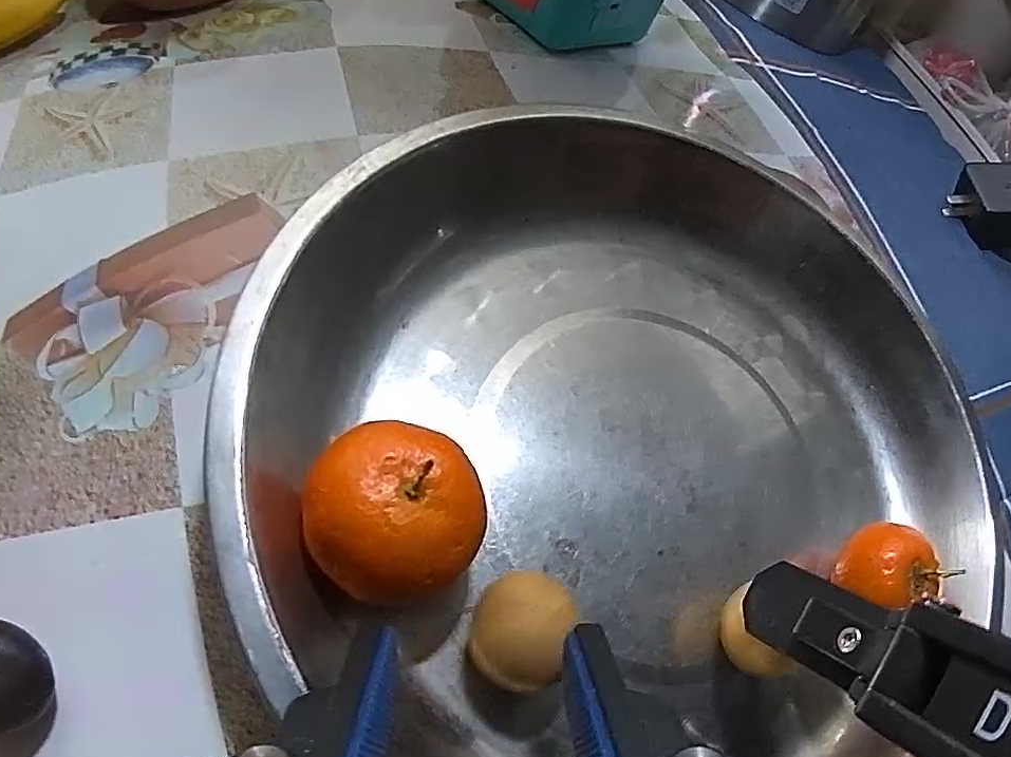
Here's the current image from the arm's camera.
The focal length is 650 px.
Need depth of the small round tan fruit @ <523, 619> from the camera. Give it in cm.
13.4 cm
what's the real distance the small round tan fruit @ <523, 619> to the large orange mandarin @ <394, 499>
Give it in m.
0.038 m
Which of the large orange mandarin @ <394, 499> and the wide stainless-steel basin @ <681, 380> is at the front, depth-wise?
The large orange mandarin
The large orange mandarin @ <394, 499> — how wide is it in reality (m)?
0.038 m
